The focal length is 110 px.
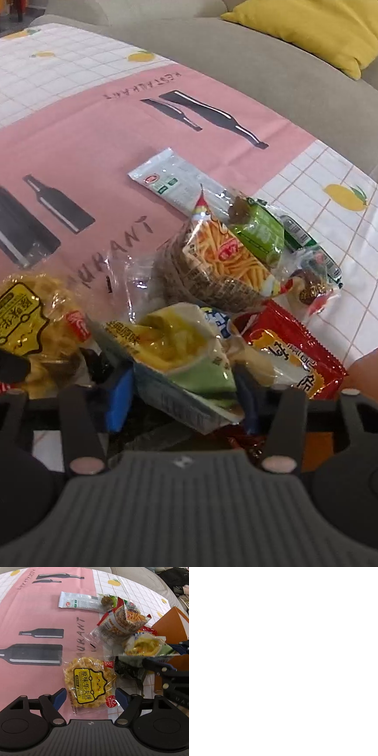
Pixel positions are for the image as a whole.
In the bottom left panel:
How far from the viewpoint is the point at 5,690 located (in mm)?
142

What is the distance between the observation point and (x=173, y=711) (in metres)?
0.058

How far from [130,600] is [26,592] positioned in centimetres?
33.5

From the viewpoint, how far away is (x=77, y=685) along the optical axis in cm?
15.8

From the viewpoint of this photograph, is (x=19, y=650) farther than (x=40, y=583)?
No

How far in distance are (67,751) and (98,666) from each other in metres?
0.144

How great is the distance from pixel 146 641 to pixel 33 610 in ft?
0.818

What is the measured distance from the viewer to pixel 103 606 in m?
0.254

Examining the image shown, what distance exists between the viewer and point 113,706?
15.0 centimetres

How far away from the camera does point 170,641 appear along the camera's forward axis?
0.693ft

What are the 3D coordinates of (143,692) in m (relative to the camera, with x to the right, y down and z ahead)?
(0.111, 0.068, 0.219)

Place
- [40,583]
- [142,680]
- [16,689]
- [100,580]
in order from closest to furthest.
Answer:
[16,689] → [142,680] → [40,583] → [100,580]

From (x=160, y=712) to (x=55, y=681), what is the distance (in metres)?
0.163

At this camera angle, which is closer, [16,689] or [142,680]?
[16,689]

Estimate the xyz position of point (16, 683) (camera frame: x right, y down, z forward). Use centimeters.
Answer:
(-13.9, 3.8, 15.4)

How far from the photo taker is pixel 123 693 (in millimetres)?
114

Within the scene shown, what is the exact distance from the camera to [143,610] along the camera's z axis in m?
0.326
